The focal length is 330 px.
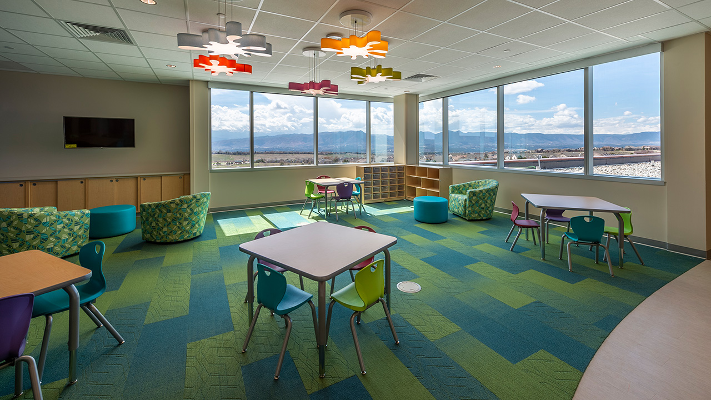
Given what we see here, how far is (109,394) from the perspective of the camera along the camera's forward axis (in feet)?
7.33

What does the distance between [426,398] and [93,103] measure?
9.27 metres

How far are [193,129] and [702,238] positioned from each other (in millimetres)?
9830

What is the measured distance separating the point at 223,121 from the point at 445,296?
726cm

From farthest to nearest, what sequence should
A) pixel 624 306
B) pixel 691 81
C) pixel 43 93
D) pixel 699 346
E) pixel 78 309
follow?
pixel 43 93 → pixel 691 81 → pixel 624 306 → pixel 699 346 → pixel 78 309

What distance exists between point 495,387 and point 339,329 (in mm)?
1345

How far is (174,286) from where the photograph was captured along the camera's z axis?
3973mm

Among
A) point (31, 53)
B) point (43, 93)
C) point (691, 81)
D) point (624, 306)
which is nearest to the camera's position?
point (624, 306)

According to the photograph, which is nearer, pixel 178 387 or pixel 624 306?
pixel 178 387

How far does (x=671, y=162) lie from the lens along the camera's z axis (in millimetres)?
5137

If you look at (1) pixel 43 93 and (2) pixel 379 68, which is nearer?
(2) pixel 379 68

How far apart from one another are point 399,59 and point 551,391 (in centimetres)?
565

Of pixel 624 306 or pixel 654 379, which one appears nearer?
pixel 654 379

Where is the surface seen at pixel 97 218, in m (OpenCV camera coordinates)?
(-4.62, 0.33, 5.95)

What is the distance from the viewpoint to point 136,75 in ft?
24.5

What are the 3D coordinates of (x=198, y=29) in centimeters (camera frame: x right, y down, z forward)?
(-217, -235, 458)

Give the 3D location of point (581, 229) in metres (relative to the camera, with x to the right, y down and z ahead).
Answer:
(2.94, 0.38, 4.31)

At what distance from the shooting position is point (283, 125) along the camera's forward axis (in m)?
9.27

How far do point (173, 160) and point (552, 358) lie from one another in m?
9.07

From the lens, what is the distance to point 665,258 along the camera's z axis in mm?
4875

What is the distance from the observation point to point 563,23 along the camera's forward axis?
4.46 meters

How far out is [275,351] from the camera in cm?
272

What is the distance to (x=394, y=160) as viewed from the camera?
10852 mm
